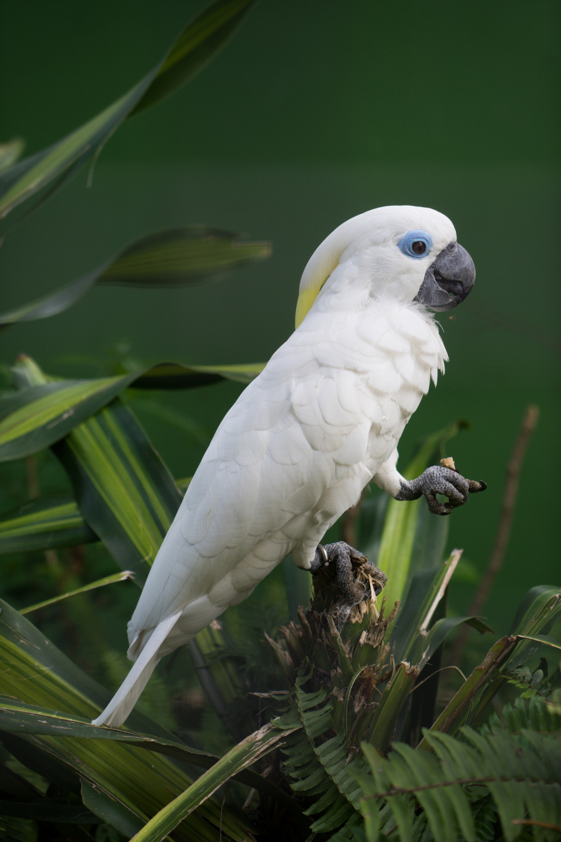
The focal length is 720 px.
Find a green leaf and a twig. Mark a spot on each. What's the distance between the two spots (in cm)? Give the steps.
Green leaf: at (125, 489), depth ≈ 45.5 cm
Twig: at (504, 523), depth ≈ 66.3 cm
Gap in the image plane ≈ 30.7 cm
Depth gap = 66.3 - 45.5 = 20.8 cm
Straight-line distance = √(gap in the image plane² + depth gap²) = √(30.7² + 20.8²) = 37.1 cm
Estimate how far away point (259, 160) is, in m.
0.799
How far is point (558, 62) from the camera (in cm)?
75.4
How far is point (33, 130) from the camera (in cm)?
81.9
